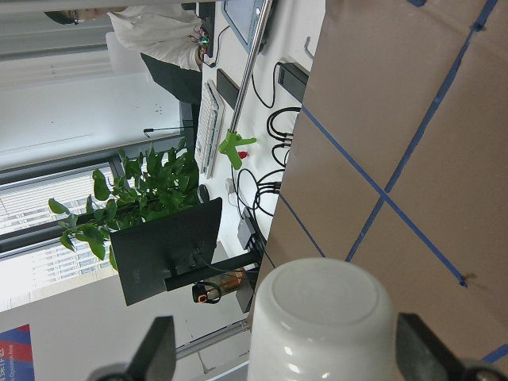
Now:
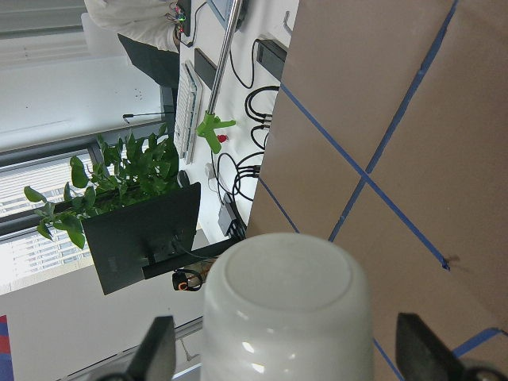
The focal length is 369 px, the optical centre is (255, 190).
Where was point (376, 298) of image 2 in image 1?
[395, 314]
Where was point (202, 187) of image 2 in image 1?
[223, 202]
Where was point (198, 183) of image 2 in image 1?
[220, 198]
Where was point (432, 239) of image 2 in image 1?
[449, 257]
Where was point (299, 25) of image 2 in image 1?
[321, 52]
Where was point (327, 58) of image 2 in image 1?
[347, 83]
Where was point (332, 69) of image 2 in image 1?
[352, 94]
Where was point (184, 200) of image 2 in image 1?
[207, 215]
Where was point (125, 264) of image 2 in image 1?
[147, 276]
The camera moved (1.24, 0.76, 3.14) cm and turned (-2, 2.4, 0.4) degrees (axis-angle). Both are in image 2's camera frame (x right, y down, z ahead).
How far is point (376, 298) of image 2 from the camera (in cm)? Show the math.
Match in image 1: (395, 314)
Lens distortion: small
Corrected for the turn = (395, 314) rotated by (2, -2.4, -0.4) degrees = (377, 297)
Parallax in x = 377 − 376 = 1 px, too small to triangulate
Estimated depth ≈ 58.6 cm
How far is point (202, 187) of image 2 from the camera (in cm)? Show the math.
Match in image 1: (223, 202)
Lens distortion: small
Corrected for the turn = (223, 202) rotated by (2, -2.4, -0.4) degrees = (207, 189)
Parallax in x = 207 − 202 = 5 px, too small to triangulate
Estimated depth ≈ 145.3 cm
